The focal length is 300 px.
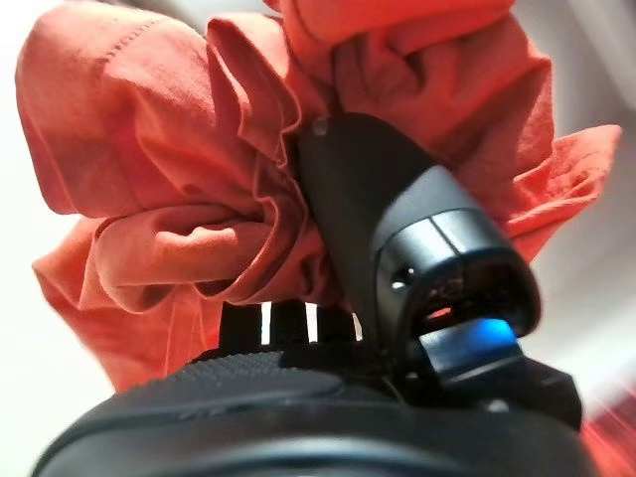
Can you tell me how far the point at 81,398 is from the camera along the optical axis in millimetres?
326

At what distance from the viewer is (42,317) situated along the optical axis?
34.4 cm

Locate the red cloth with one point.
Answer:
[170,170]
